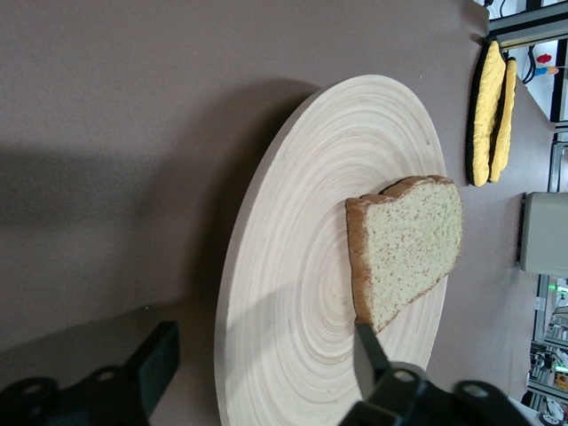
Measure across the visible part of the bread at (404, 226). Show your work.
Actual size ≈ 11.3 cm
Edge pixels: (402, 180), (409, 303)
Size in the image = √((409 - 402)² + (303 - 180)²) = 123 px
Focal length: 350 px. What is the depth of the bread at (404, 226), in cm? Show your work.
Distance from the camera = focal length × actual size / size in the image = 350 × 11.3 / 123 = 32.2 cm
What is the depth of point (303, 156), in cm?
19.6
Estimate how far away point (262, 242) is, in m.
0.180
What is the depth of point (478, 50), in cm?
56.0
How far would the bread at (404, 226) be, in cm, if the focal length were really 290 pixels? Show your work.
Distance from the camera = focal length × actual size / size in the image = 290 × 11.3 / 123 = 26.6 cm
